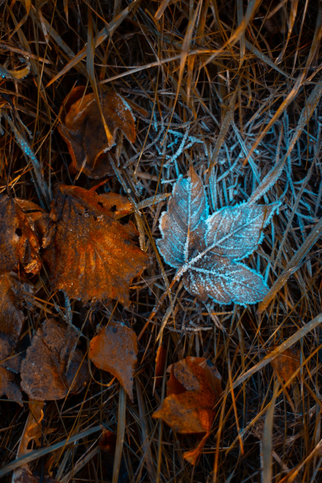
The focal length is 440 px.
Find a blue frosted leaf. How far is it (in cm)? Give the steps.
Position in the image: (184, 221)
Endpoints: (174, 266), (192, 169)
Size in pixels = √((192 − 174)² + (266 − 169)²) = 99 px
Real size ≈ 5.3 cm
Depth = focal length × real size ÷ size in pixels = 440 × 5.3 ÷ 99 = 23.6 cm
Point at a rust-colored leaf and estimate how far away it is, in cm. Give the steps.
Position in the image: (91, 245)
Endpoints: (72, 186), (108, 297)
Size in pixels = √((108 − 72)² + (297 − 186)²) = 117 px
Real size ≈ 6.2 cm
Depth = focal length × real size ÷ size in pixels = 440 × 6.2 ÷ 117 = 23.3 cm
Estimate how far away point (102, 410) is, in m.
0.24
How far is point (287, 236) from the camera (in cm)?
24.4
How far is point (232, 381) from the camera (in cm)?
23.1
